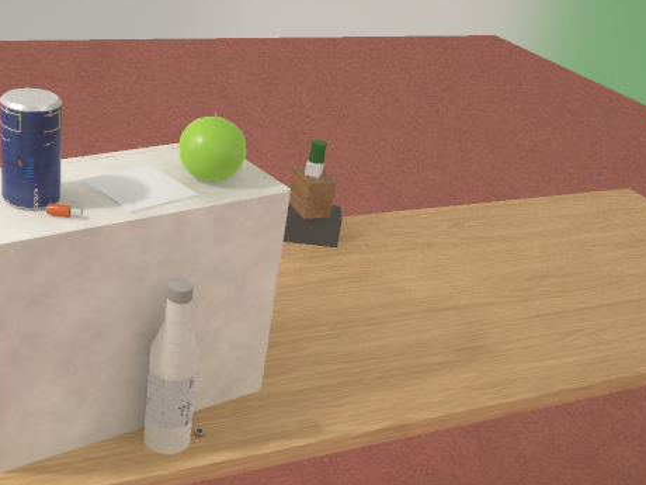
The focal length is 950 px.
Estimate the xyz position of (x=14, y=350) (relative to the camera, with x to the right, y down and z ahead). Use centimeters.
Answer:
(-34.6, 12.1, 103.4)

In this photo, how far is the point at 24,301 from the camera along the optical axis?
1014 mm

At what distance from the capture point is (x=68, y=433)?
1138 millimetres

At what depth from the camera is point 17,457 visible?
1.103m

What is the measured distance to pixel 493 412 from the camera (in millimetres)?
1408

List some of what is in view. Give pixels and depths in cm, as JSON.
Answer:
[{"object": "tile", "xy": [139, 189], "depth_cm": 113.1}, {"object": "block", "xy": [311, 193], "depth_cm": 170.7}, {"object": "can", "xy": [31, 148], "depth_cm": 100.7}, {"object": "bottle", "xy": [172, 374], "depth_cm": 112.4}]

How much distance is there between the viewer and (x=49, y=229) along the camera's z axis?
1.009m

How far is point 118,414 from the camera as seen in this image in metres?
1.178

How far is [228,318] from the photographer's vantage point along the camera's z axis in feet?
4.030

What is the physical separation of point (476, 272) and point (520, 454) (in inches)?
44.88

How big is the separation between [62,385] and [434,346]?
0.640 metres

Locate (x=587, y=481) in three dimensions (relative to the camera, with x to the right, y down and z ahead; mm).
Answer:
(733, 665, 2673)

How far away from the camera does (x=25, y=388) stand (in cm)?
106.7
